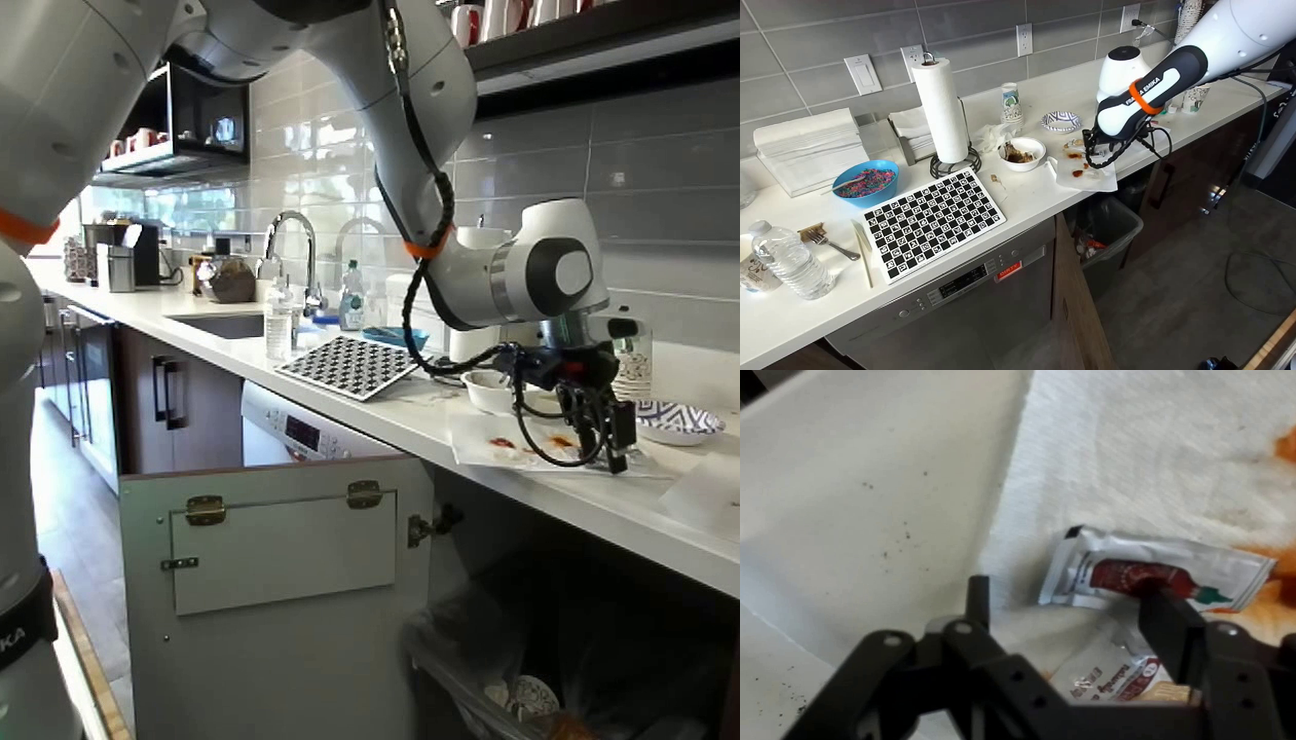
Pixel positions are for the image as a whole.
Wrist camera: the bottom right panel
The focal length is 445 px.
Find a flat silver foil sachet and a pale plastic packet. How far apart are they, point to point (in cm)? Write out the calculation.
Flat silver foil sachet: at (1168, 560), depth ≈ 15.8 cm
Pale plastic packet: at (1114, 669), depth ≈ 18.5 cm
Difference in the image plane ≈ 4.7 cm
Depth difference = 18.5 − 15.8 = 2.7 cm
Straight-line distance = √(difference in the image plane² + depth difference²) = √(4.7² + 2.7²) = 5.4 cm
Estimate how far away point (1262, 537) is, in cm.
15.1
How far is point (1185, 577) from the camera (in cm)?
16.1
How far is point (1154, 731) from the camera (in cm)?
8.8
